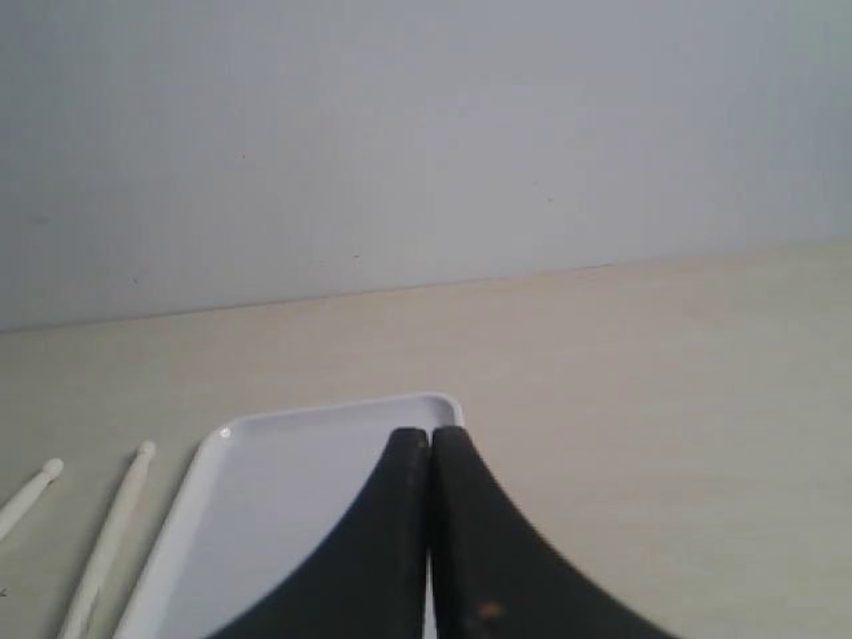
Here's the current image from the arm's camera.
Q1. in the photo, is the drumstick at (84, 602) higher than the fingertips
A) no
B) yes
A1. A) no

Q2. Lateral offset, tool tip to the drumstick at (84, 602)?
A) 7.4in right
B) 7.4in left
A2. B) 7.4in left

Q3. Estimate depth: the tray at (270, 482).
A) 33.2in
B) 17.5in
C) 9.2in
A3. B) 17.5in

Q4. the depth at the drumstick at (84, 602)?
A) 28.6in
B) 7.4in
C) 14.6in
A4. C) 14.6in

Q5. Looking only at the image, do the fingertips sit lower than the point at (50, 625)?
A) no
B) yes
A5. A) no

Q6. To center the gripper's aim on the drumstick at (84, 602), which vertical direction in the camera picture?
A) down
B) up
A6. A) down

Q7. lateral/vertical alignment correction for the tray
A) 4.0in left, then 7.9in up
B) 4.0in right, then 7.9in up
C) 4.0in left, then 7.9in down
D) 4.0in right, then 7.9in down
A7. C) 4.0in left, then 7.9in down

